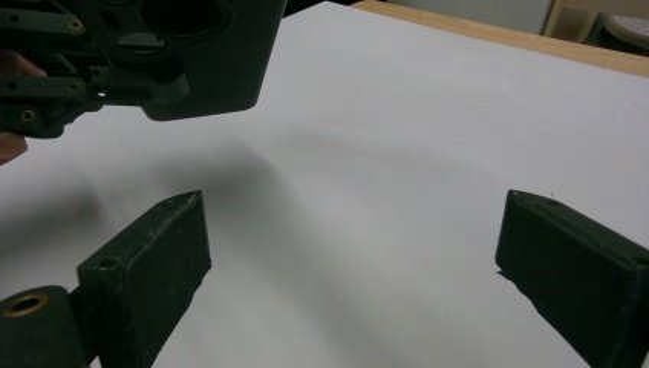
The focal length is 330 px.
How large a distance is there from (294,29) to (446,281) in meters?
0.42

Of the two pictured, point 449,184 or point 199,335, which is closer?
point 199,335

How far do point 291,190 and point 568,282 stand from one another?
19.7 cm

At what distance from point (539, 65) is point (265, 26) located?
31.7 centimetres

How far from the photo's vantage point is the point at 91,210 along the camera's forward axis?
25.9 centimetres

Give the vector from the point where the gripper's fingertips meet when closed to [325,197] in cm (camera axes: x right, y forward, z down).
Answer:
(-0.8, 13.1, 0.3)

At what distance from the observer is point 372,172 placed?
10.07 inches

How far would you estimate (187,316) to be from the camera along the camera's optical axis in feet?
0.62

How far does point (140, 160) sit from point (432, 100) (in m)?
0.28

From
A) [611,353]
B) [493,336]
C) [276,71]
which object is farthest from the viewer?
[276,71]

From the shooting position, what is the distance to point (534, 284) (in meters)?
0.08

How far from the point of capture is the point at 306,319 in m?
0.18

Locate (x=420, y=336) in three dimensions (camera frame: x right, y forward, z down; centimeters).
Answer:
(4.9, 16.8, 7.7)

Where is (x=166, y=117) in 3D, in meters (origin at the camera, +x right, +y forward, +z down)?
(-0.102, 0.215, -0.043)

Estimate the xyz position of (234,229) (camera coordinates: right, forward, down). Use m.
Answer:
(-0.061, 0.230, 0.032)

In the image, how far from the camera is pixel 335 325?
0.577ft

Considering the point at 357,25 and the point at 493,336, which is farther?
the point at 357,25

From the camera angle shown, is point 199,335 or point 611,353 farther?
point 199,335

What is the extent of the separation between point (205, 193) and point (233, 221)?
1.62 inches

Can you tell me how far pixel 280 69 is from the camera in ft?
1.30

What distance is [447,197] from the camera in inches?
9.08

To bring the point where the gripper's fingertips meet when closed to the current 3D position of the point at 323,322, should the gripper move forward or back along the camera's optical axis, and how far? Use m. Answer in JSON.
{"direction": "forward", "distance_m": 0.066}

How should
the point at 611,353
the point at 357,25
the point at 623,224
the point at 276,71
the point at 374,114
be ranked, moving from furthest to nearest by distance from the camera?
the point at 357,25, the point at 276,71, the point at 374,114, the point at 623,224, the point at 611,353

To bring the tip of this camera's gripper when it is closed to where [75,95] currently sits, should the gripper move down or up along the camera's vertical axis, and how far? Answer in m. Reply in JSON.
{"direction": "up", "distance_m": 0.046}

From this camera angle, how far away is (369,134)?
0.29 metres

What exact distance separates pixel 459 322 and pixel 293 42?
40.1 cm

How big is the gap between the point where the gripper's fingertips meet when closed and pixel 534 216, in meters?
0.05
